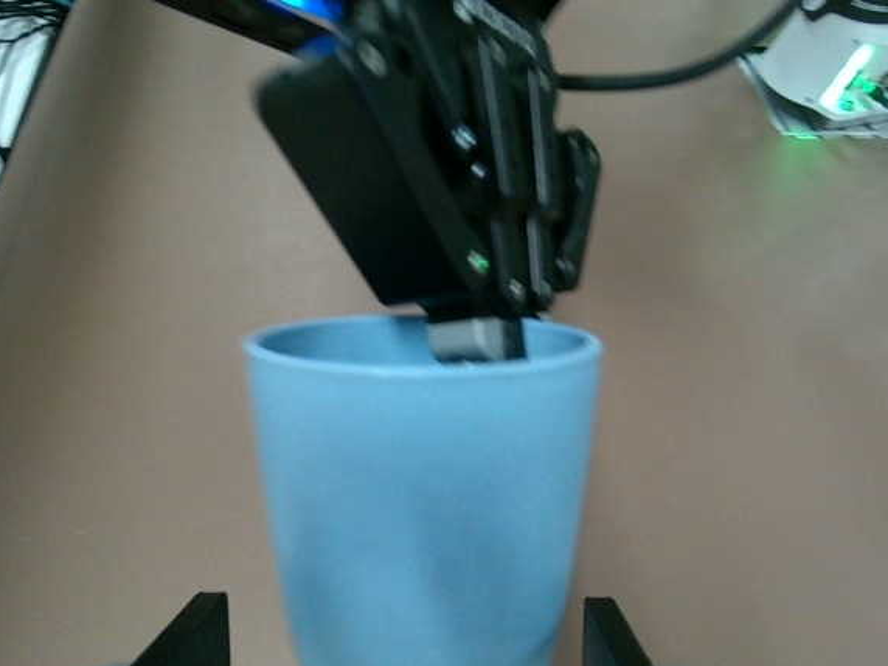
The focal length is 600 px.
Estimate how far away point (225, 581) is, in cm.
44.8
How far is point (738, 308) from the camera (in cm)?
61.1
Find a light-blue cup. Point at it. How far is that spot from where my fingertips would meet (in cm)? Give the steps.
Where the fingertips would meet: at (408, 606), depth ≈ 16.4 cm
Light-blue cup: at (426, 480), depth ≈ 17.6 cm
Forward = object depth − fingertip depth = 17.6 − 16.4 = 1.2 cm
Right of the fingertips ≈ 0.5 cm
Down from the fingertips ≈ -3.3 cm
Straight-line distance = √(forward² + right² + down²) = √(1.2² + 0.5² + (-3.3)²) = 3.5 cm
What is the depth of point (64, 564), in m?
0.446
